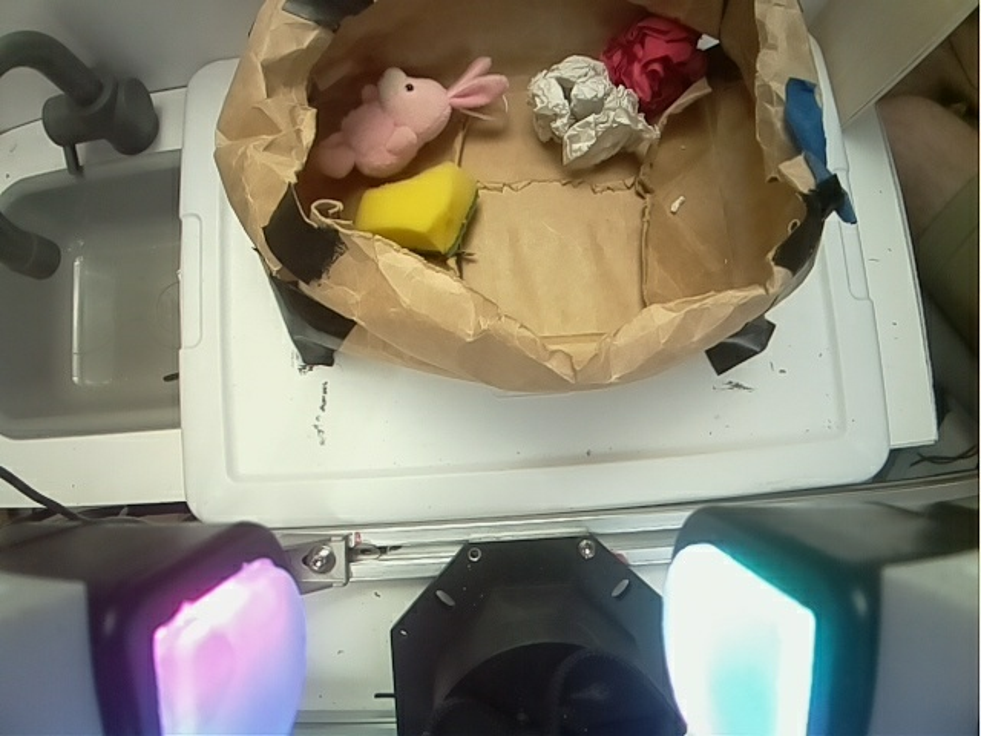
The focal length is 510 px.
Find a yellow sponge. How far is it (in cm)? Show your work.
Pixel: (417, 209)
Edges: (381, 186), (469, 221)
Size in the image = sqrt((469 - 381)^2 + (221 - 186)^2) = 95 px
True size ≈ 4.9 cm
Distance = focal length * true size / size in the image = 510 * 4.9 / 95 = 26.3 cm
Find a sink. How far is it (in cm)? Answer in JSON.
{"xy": [78, 324], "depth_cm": 30.3}
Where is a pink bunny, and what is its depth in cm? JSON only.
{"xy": [397, 120], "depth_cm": 26.2}
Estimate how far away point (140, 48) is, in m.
0.283
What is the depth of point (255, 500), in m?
0.279
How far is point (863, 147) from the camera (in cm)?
28.5
